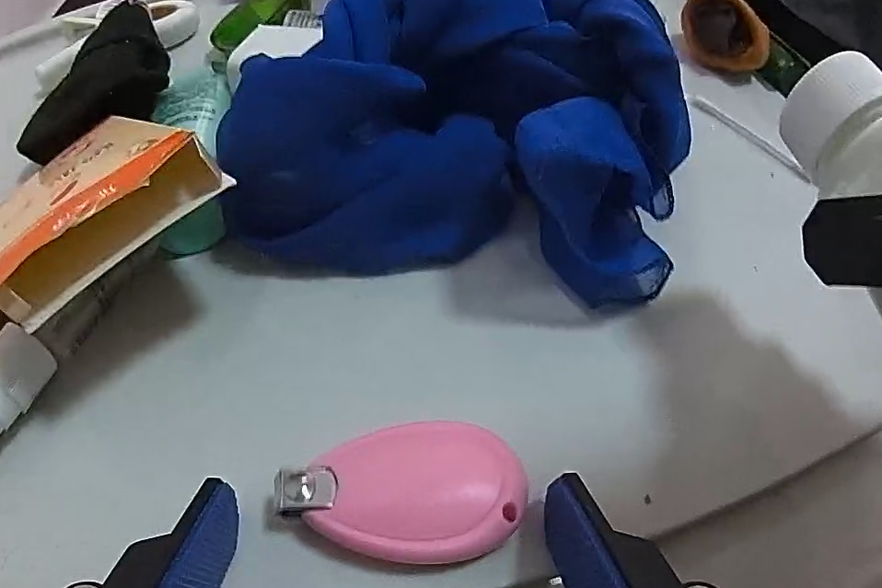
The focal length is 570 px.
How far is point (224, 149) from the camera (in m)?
0.152
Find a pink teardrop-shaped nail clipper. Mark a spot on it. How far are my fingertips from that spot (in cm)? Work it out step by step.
Where the fingertips would meet: pixel (393, 494), depth ≈ 13.1 cm
Pink teardrop-shaped nail clipper: pixel (418, 506), depth ≈ 11.2 cm
Ahead = object depth − fingertip depth = 11.2 − 13.1 = -1.9 cm
Right of the fingertips ≈ 0.5 cm
Down from the fingertips ≈ -0.2 cm
Straight-line distance = √(ahead² + right² + down²) = √((-1.9)² + 0.5² + (-0.2)²) = 2.0 cm
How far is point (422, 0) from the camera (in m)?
0.146
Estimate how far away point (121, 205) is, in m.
0.114
